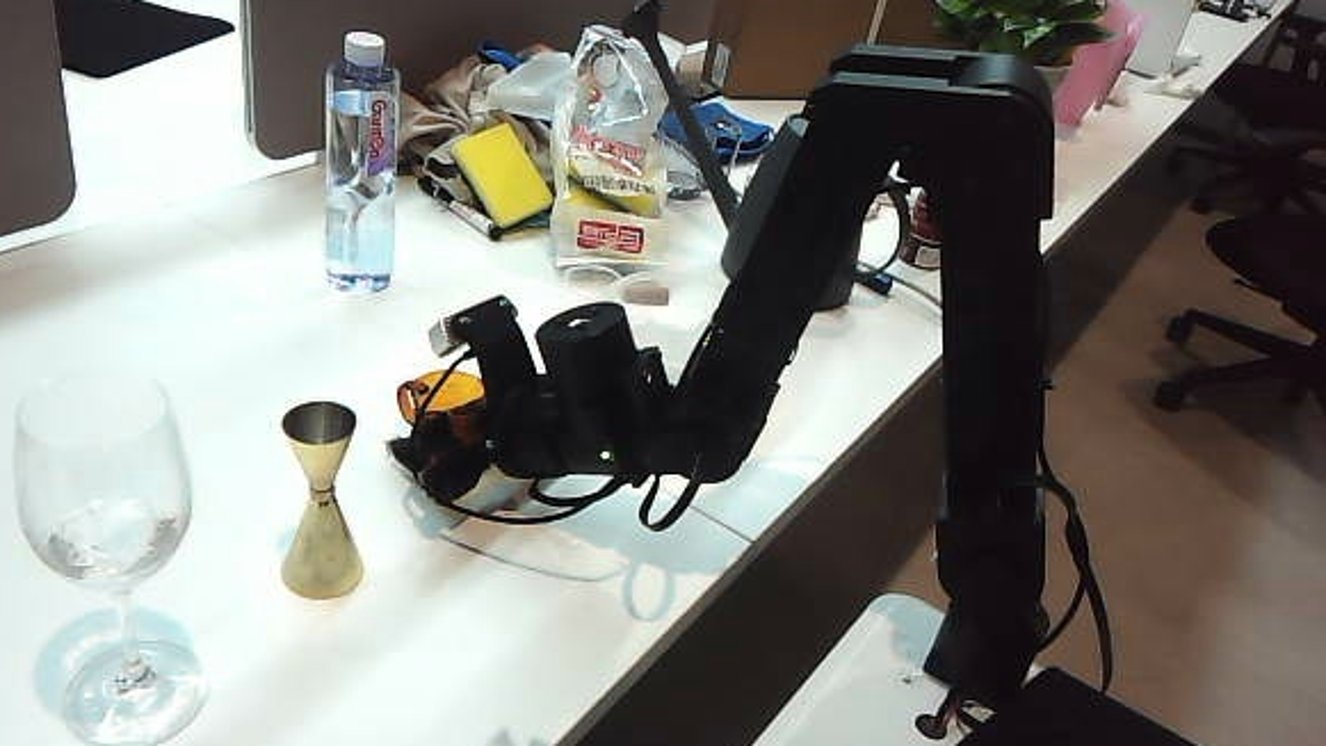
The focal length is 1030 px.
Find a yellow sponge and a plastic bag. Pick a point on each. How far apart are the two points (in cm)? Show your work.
Yellow sponge: pixel (496, 167), depth ≈ 112.1 cm
Plastic bag: pixel (608, 163), depth ≈ 109.8 cm
Difference in the image plane ≈ 12.1 cm
Depth difference = 112.1 - 109.8 = 2.3 cm
Total distance = sqrt(difference in the image plane^2 + depth difference^2) = sqrt(12.1^2 + 2.3^2) = 12.3 cm
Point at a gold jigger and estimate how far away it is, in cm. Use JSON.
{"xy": [325, 562], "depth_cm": 66.4}
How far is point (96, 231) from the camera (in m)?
1.002
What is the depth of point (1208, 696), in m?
1.791
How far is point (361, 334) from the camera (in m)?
0.928
